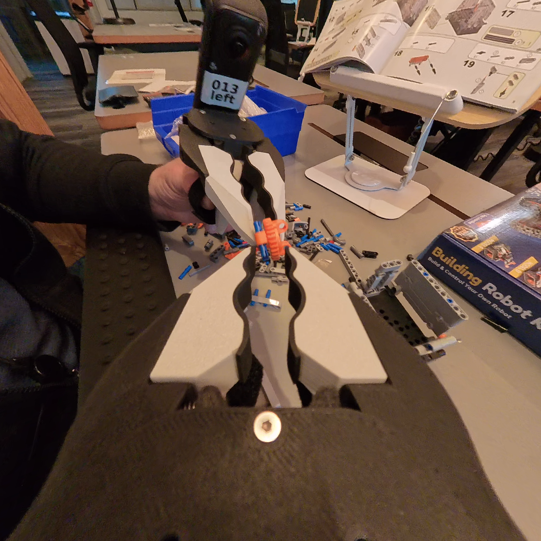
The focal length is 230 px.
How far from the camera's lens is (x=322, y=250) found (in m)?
0.349

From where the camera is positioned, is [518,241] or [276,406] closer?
[276,406]

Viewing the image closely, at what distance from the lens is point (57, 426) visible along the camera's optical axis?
20.4cm

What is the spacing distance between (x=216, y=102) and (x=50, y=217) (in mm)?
295

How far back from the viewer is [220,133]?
0.204 metres

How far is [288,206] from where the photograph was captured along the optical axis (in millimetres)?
421

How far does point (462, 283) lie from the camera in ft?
0.960

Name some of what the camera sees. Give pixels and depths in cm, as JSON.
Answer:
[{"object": "gear", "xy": [272, 237], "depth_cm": 14.5}, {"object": "dark kit box", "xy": [497, 263], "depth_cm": 26.2}, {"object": "white stand", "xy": [389, 86], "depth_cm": 32.7}, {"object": "blue bin", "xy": [281, 117], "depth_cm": 47.9}]

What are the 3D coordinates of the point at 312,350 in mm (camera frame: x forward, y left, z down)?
(71, -13, 25)

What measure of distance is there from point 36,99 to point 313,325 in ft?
17.330

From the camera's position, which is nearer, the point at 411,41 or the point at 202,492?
the point at 202,492

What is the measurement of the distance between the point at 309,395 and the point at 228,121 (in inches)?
10.95

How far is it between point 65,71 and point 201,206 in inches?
249.80

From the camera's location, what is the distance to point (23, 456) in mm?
176

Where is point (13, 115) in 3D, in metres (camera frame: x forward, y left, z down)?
(0.493, 0.558, -0.336)

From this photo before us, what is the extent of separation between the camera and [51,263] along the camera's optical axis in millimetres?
274

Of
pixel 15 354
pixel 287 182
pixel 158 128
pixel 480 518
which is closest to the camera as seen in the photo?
pixel 480 518

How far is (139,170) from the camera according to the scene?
0.292m
